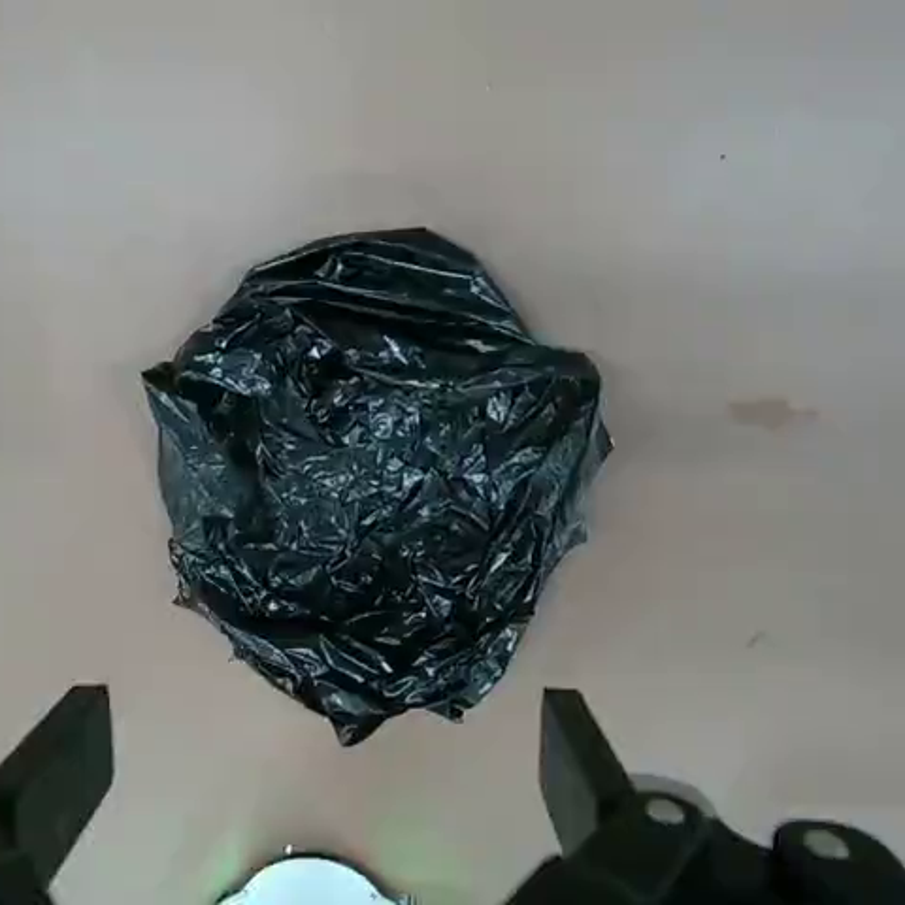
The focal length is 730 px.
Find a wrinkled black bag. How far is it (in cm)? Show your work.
Pixel: (379, 457)
Edges: (224, 634), (514, 311)
Size in the image = sqrt((514 - 224)**2 + (634 - 311)**2) = 434 px
Actual size ~ 32.9 cm
Depth = focal length * actual size / size in the image = 730 * 32.9 / 434 = 55.3 cm
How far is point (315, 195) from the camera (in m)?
0.515
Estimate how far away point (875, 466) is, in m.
0.573
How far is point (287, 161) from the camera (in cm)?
50.8
